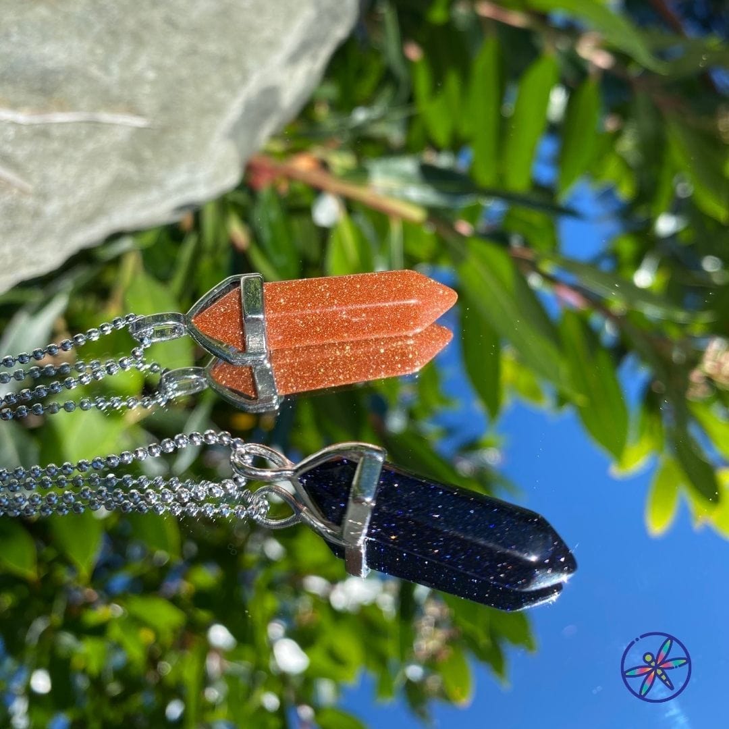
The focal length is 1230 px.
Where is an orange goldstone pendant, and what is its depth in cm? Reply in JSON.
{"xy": [318, 331], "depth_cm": 13.7}
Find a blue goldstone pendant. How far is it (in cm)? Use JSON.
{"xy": [430, 530], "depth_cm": 13.0}
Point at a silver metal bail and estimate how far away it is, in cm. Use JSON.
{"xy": [306, 503], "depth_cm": 13.5}
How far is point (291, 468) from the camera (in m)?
0.14
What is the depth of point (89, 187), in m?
0.17
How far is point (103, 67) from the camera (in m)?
0.17
